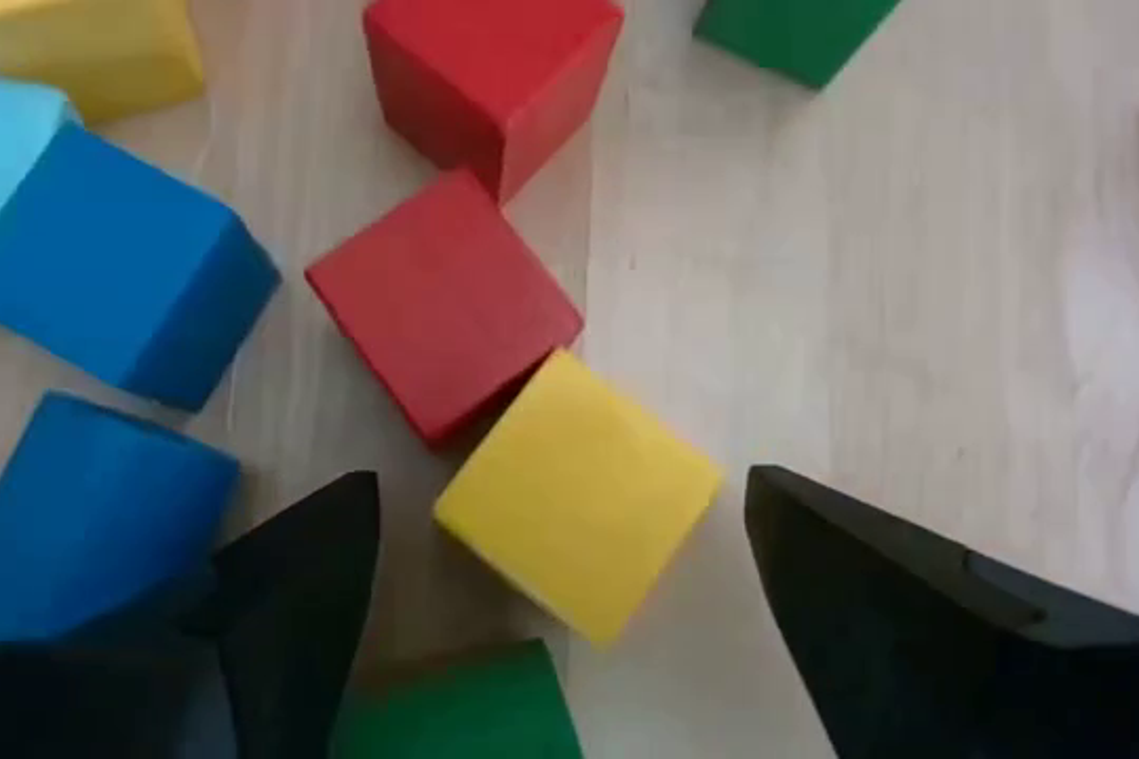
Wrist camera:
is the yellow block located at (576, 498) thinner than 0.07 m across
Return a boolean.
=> True
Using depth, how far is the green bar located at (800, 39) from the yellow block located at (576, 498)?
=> roughly 0.099 m
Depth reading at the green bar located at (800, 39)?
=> About 0.127 m from the camera.
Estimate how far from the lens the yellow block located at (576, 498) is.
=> 0.091 m from the camera.
